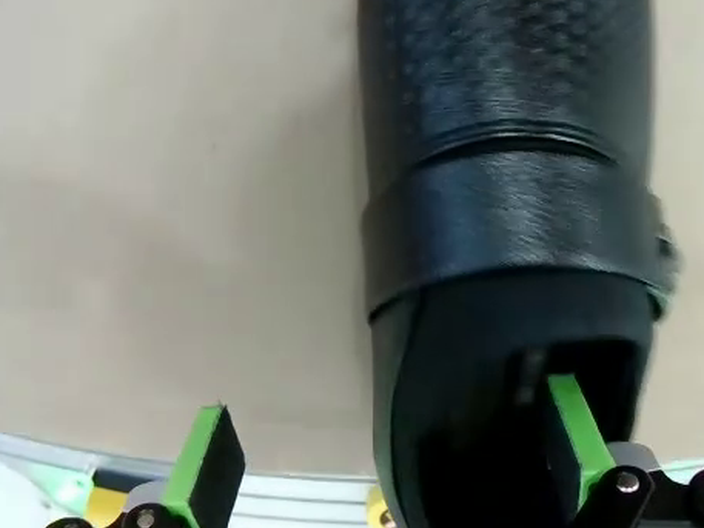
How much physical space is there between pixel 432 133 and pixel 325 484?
401mm

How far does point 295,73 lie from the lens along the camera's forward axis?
0.541ft

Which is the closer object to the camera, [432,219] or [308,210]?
[432,219]

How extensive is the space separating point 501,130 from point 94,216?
143 millimetres

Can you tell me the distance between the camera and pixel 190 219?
186 millimetres

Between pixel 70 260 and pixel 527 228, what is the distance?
0.540 ft

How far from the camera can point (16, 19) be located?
15.1cm

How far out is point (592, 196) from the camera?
108mm

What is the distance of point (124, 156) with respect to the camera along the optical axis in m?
0.17

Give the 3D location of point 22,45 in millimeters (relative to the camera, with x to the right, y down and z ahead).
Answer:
(-112, -72, 155)

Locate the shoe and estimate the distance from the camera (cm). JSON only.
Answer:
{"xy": [507, 157], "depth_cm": 11.0}

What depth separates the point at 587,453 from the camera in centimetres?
9.7

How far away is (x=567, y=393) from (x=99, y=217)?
160 mm

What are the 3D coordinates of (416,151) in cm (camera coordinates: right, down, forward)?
(1.4, -2.5, 12.0)

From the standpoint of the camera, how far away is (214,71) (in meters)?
0.16

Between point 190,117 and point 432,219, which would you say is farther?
point 190,117

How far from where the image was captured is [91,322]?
0.20 m

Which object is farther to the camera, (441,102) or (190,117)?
(190,117)
